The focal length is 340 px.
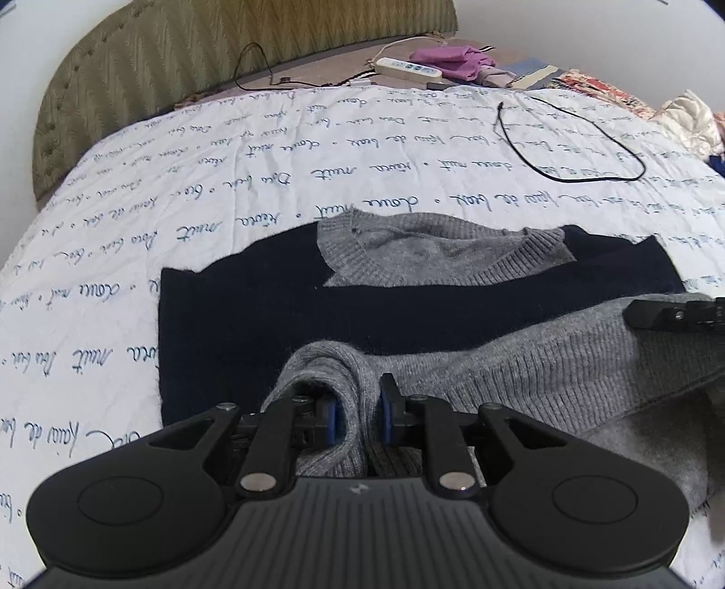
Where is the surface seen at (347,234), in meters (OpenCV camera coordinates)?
(-0.009, -0.051, 0.257)

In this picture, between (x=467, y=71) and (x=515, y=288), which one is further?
(x=467, y=71)

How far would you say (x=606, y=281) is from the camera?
219mm

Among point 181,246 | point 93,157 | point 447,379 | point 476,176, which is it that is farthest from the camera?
point 93,157

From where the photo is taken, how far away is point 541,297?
0.716 feet

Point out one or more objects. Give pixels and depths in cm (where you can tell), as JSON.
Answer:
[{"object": "white power strip", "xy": [408, 68], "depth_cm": 70.4}, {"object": "bed", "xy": [226, 190], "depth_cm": 32.4}, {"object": "black cable", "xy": [565, 181]}, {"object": "padded olive headboard", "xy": [158, 68], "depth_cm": 57.0}]

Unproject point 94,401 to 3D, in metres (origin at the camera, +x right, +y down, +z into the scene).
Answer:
(-0.185, 0.070, 0.177)

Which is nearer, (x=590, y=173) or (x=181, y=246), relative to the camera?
(x=181, y=246)

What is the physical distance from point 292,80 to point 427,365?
2.897ft

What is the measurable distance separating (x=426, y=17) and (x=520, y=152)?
4.940ft

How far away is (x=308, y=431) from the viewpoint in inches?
3.75

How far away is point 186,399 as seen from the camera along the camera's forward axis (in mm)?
169

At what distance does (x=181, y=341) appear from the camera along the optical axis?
18.9 cm

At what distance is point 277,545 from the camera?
43 mm

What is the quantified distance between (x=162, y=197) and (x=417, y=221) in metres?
0.281

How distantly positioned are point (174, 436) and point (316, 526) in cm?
4.9

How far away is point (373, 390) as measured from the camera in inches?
5.24

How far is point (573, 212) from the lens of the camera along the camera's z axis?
29.7 centimetres
